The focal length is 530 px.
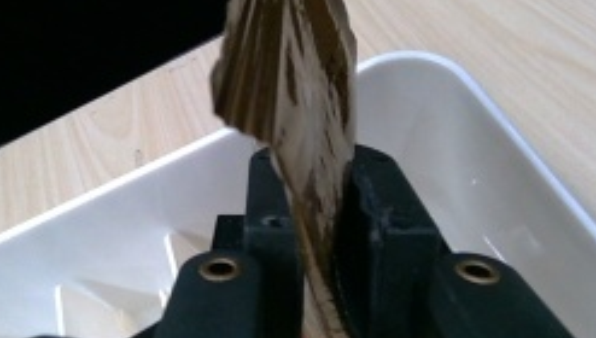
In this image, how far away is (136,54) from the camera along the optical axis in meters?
1.06

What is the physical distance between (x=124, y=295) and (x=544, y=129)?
0.21 meters

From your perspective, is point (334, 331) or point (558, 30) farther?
point (558, 30)

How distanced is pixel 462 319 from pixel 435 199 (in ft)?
0.58

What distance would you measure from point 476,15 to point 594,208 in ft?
0.45

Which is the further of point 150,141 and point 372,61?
point 150,141

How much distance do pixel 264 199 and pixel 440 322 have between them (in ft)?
0.11

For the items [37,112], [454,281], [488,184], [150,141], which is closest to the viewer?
[454,281]

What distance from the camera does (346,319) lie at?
8.7 centimetres

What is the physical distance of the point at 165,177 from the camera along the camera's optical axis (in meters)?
0.19

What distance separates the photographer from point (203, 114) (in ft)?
1.07

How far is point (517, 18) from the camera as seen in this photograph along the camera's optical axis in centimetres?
30.8

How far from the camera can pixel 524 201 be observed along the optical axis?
0.17 m

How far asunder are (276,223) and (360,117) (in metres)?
0.13

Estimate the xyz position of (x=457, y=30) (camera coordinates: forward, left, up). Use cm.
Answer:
(31.4, -9.4, 8.3)

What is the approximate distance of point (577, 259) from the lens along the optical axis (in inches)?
5.95

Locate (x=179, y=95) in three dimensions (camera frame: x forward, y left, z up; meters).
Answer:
(0.342, 0.079, 0.049)

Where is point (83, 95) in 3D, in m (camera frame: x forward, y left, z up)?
(1.092, 0.461, 0.158)

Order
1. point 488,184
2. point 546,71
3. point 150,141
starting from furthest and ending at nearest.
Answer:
point 150,141
point 546,71
point 488,184

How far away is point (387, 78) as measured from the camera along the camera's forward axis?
19.5 cm

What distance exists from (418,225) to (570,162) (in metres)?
0.21

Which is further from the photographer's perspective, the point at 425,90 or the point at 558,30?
the point at 558,30

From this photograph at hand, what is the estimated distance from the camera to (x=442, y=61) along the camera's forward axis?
0.610 ft
